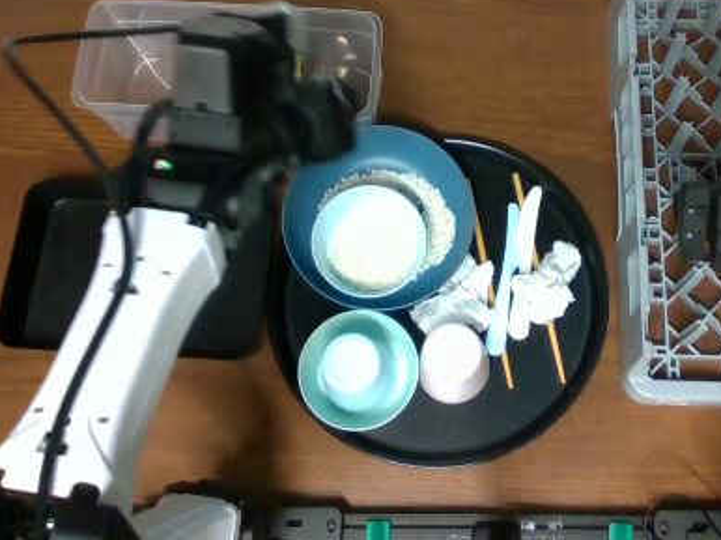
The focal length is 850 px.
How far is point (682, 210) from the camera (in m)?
0.680
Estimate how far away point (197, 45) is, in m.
0.557
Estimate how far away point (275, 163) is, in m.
0.651
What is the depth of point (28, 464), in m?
0.414
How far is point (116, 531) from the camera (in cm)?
40.2
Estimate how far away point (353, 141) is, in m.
0.714
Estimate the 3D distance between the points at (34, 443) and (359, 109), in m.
0.413
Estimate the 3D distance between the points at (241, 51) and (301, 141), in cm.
11.5
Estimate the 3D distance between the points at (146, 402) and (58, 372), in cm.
4.9
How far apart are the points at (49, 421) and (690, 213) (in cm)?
47.9
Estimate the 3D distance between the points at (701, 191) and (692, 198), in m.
0.009
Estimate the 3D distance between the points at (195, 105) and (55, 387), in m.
0.210
